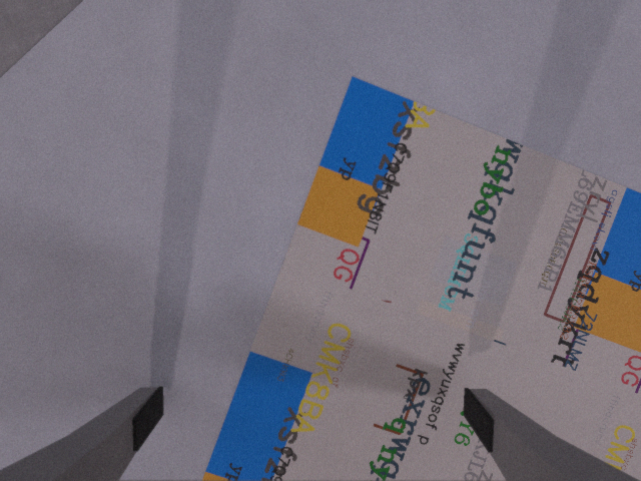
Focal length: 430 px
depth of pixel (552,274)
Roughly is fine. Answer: Roughly 15 centimeters.
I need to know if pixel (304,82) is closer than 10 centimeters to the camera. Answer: No.
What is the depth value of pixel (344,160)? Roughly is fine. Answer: Roughly 14 centimeters.
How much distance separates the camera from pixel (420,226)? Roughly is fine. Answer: Roughly 15 centimeters.
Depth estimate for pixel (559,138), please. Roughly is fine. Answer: Roughly 15 centimeters.
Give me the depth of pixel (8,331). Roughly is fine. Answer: Roughly 14 centimeters.
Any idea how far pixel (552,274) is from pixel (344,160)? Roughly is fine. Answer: Roughly 8 centimeters.
